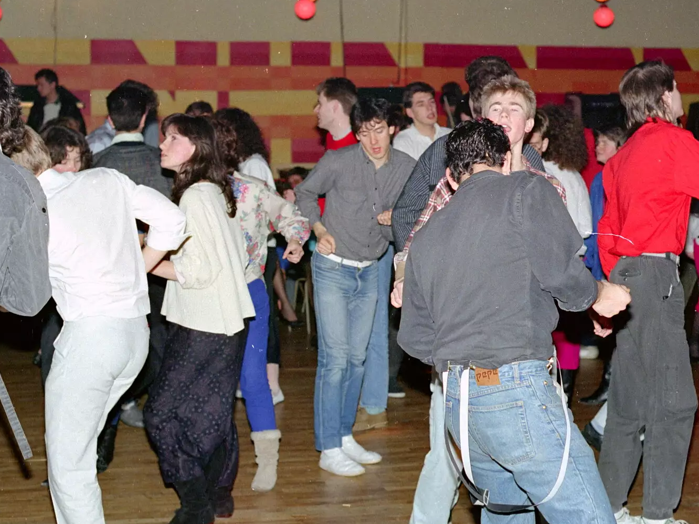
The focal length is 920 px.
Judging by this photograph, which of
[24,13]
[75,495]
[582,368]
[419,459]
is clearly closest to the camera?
[75,495]

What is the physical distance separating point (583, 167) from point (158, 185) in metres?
2.28

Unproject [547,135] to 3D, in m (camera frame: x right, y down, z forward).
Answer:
(0.91, -0.58, 4.22)

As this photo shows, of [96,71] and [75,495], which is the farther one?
[96,71]

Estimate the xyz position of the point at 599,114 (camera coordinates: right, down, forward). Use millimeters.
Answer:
(2689, -1595, 9825)

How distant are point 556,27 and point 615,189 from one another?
708 cm

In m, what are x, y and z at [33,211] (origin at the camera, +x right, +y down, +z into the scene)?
(-0.84, -0.14, 2.45)

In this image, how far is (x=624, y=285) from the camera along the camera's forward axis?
3.28 metres

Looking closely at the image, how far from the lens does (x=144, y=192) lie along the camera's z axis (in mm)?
2924

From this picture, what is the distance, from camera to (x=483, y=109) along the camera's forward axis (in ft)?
9.59

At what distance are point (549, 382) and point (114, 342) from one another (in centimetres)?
134

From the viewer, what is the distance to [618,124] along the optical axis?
19.6 ft

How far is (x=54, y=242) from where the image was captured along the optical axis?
2.71m

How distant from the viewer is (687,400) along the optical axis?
3272mm

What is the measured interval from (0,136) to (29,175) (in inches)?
5.1

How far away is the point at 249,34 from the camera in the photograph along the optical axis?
9429 mm

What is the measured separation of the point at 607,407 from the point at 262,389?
1427mm

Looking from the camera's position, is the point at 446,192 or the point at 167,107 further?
the point at 167,107

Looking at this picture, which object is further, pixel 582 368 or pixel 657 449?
pixel 582 368

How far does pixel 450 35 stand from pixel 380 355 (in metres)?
5.89

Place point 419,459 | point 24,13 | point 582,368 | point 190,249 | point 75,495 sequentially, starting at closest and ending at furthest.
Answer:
1. point 75,495
2. point 190,249
3. point 419,459
4. point 582,368
5. point 24,13

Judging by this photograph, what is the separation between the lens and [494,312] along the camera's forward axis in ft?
7.29

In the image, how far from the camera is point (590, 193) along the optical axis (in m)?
5.60
